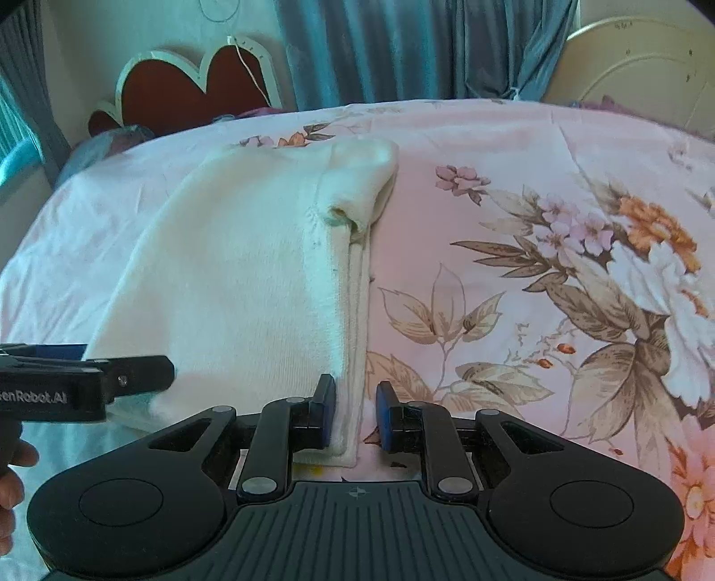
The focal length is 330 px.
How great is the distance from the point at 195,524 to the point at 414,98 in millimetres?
1585

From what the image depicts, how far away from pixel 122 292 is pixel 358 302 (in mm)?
150

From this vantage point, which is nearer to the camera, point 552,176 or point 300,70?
point 552,176

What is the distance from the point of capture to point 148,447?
0.063m

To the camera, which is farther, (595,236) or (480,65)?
(480,65)

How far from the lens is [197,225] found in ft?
0.667

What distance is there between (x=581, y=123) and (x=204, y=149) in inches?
20.50

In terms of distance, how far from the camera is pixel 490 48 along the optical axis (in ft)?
3.313

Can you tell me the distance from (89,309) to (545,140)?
1.610 feet

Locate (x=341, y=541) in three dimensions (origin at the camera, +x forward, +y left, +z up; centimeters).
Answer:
(4.4, 0.2, -3.7)

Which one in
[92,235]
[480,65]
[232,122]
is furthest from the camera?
[480,65]

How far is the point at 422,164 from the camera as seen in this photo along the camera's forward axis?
277 mm

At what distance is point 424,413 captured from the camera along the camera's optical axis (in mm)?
91

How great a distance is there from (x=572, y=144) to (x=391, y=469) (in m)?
0.381

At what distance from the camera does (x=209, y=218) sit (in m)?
0.207

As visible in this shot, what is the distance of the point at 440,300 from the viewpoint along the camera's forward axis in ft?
0.578

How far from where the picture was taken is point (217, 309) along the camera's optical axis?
0.168m

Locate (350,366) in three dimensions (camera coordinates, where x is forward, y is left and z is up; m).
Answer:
(0.149, 0.002, -0.026)

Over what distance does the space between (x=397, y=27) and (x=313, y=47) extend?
36.8cm

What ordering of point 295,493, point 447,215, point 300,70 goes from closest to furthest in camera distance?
1. point 295,493
2. point 447,215
3. point 300,70

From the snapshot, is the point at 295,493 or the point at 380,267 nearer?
the point at 295,493

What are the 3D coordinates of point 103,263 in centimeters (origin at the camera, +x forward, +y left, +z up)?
(26.6, 25.6, 4.6)

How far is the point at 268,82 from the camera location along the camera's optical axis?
1272 mm
